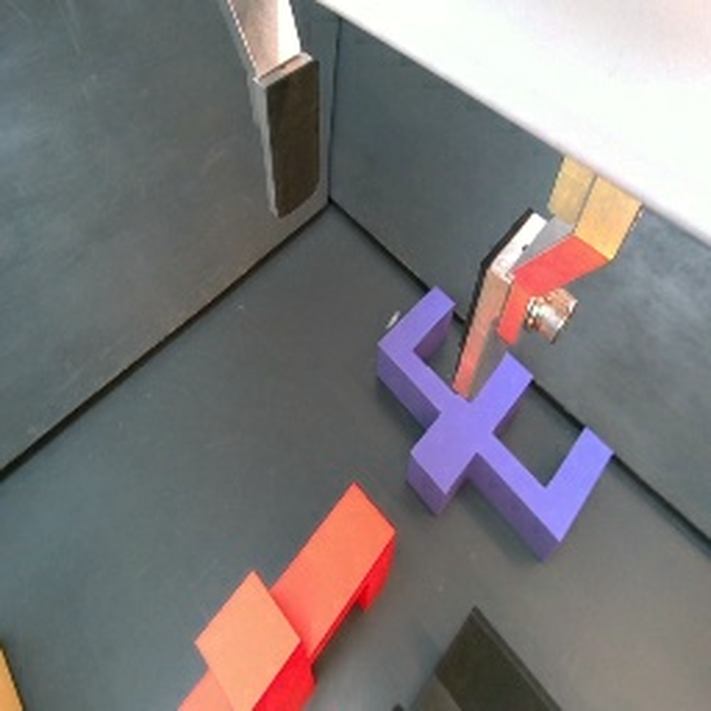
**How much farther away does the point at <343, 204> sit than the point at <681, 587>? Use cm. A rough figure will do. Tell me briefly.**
Measured from the camera, the point at <343, 204> sits behind the point at <681, 587> by 16 cm.

